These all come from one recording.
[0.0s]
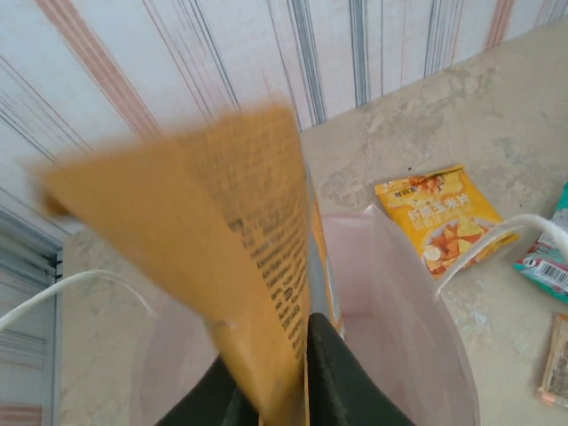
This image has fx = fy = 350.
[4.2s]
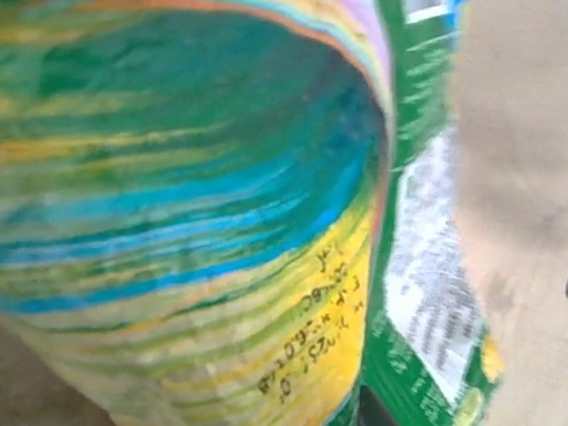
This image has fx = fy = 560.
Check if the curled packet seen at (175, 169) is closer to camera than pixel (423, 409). Yes.
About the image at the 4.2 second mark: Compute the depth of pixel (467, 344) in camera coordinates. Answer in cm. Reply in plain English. Somewhere near 13.4 cm.
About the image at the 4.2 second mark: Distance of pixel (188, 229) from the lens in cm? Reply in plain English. Somewhere near 5.2 cm.
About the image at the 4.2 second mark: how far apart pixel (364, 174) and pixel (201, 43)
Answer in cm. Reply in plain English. Best guess: 2.5 cm.
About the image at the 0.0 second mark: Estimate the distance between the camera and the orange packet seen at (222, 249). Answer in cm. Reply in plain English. 5.9 cm or so.
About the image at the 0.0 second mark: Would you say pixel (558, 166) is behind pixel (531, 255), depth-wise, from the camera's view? Yes.
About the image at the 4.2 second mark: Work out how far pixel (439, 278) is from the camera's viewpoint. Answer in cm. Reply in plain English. Its depth is about 13.2 cm.
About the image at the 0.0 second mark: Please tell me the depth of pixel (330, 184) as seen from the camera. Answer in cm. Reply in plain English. Close to 55.1 cm.
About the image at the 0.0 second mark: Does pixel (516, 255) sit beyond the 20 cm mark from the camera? Yes.
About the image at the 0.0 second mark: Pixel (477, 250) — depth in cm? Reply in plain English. 43.0 cm.
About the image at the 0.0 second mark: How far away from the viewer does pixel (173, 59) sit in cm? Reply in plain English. 45.6 cm or so.
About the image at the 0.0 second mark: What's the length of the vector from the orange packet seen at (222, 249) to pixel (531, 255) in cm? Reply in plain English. About 45.5 cm apart.
